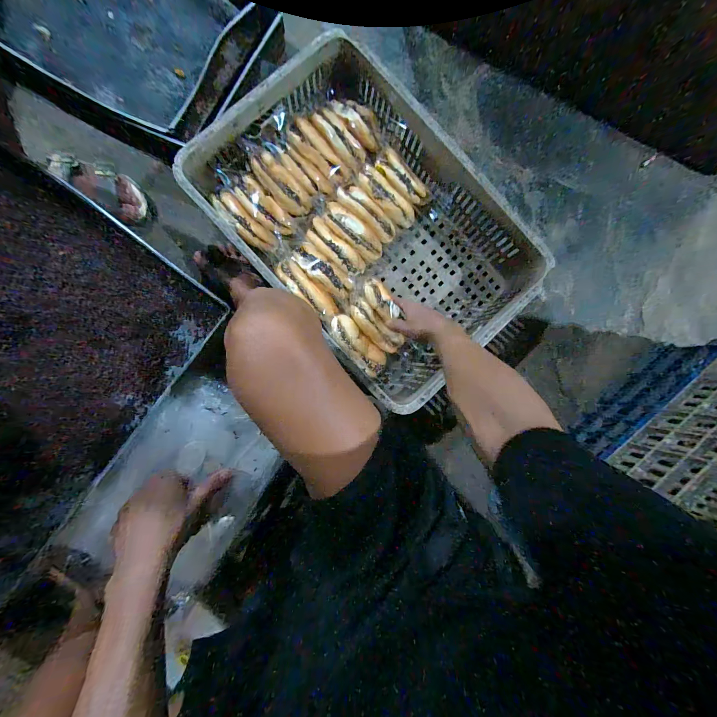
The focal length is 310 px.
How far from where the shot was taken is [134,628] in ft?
0.841

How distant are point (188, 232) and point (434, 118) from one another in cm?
56.9

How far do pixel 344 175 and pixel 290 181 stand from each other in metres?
0.119

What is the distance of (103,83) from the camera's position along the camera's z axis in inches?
25.32

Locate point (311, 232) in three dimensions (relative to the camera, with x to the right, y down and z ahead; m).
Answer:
(-0.095, -0.258, 0.635)

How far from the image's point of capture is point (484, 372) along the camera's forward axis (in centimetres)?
44.1

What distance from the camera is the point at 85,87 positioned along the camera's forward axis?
0.626m

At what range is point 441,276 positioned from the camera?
708 millimetres

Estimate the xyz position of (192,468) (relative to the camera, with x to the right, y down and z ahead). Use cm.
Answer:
(-21.6, 14.4, 40.5)

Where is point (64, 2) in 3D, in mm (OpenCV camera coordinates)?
(-584, -708, 617)

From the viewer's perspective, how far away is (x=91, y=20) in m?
0.636

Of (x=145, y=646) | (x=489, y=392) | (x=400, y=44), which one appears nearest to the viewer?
(x=145, y=646)

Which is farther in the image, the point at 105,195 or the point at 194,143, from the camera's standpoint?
the point at 105,195

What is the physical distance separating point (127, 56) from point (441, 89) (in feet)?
2.181

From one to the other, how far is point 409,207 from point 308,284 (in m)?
0.277

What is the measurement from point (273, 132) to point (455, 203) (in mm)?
406

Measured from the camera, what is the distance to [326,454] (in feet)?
0.956

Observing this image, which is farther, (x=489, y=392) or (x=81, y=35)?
(x=81, y=35)

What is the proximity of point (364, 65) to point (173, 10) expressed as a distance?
0.447 m

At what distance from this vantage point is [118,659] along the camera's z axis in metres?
0.244

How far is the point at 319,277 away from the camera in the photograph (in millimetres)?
613

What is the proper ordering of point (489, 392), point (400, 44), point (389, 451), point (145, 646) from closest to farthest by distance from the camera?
point (145, 646)
point (489, 392)
point (389, 451)
point (400, 44)
